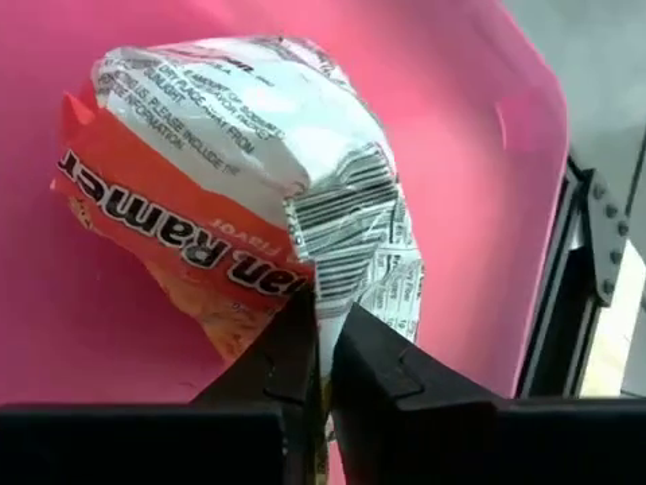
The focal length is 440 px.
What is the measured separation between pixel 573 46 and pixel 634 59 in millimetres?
720

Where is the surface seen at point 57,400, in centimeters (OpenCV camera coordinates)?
(-7.3, 4.4, 11.5)

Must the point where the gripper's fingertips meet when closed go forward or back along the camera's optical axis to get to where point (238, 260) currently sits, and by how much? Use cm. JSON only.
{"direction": "back", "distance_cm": 1.8}

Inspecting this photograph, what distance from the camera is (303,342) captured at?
0.251ft

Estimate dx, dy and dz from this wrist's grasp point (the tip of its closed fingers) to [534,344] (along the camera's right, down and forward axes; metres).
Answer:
(0.111, 0.036, 0.133)

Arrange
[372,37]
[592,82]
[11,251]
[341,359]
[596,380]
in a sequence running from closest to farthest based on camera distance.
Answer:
[341,359], [11,251], [372,37], [596,380], [592,82]

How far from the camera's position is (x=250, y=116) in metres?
0.081

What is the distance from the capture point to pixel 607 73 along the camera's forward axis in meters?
2.432

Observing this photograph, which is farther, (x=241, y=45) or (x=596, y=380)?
(x=596, y=380)

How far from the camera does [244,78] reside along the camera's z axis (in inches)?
3.38

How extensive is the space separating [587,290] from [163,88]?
274mm

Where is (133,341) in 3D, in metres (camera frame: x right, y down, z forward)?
(-0.057, 0.030, 0.128)

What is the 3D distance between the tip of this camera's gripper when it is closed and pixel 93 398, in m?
0.073

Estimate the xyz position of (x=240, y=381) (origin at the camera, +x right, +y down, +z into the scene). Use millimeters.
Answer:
(-12, 20, 62)

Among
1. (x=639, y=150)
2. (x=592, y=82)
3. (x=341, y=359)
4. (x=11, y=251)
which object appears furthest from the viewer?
(x=639, y=150)

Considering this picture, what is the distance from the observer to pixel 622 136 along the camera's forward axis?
2.553 m

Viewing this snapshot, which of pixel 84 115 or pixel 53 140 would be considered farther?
pixel 53 140

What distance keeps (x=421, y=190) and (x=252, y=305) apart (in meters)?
0.117

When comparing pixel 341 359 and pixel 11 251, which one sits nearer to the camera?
pixel 341 359

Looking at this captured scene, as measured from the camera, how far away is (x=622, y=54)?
2545 millimetres

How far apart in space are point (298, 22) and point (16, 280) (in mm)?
126

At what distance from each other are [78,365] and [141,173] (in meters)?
0.068

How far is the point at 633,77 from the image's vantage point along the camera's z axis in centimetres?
263.0

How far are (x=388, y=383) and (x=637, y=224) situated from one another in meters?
3.165

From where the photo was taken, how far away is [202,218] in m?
0.086

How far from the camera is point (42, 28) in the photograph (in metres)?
0.111

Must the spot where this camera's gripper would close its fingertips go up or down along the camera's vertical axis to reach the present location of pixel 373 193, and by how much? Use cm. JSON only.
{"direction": "up", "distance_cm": 2.8}
